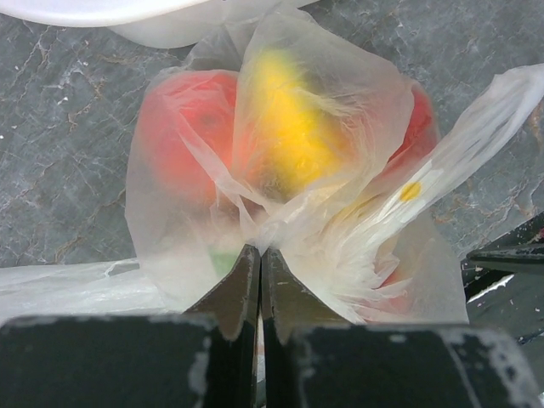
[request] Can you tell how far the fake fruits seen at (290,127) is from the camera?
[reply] 6.9 in
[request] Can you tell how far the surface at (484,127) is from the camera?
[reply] 6.7 in
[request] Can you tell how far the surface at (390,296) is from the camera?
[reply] 7.0 in
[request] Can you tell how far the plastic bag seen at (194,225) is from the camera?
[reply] 7.4 in
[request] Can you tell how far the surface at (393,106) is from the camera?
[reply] 7.2 in
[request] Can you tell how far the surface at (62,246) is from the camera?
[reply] 11.9 in
